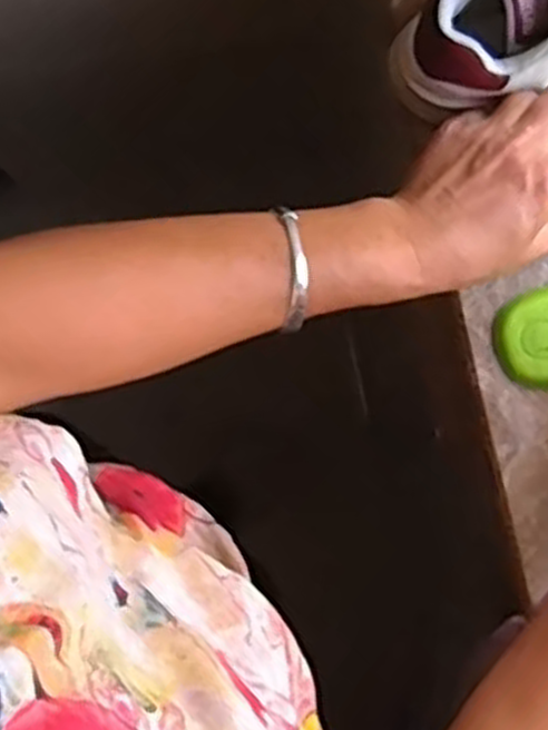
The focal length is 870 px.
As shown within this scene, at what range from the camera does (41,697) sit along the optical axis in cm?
26.3

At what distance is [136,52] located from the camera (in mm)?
786

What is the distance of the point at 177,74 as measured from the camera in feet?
2.660

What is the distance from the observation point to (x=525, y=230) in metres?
0.440

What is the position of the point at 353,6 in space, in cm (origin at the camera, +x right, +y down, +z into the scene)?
(7.3, -32.7, 75.2)

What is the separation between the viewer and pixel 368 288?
1.409ft

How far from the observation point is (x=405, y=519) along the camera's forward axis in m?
1.345

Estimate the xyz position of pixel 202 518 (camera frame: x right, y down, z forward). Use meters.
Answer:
(-0.040, 0.082, 0.517)

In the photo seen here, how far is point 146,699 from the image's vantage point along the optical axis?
30.8 cm

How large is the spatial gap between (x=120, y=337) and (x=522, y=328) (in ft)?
0.780

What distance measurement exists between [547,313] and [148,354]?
0.772 ft

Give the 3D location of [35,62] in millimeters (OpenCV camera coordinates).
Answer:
(-226, -285, 787)

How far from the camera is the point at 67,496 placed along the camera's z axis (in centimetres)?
35.8

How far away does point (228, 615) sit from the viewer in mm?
414

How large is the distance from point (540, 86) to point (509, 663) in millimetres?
290

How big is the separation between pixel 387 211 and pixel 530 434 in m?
0.163
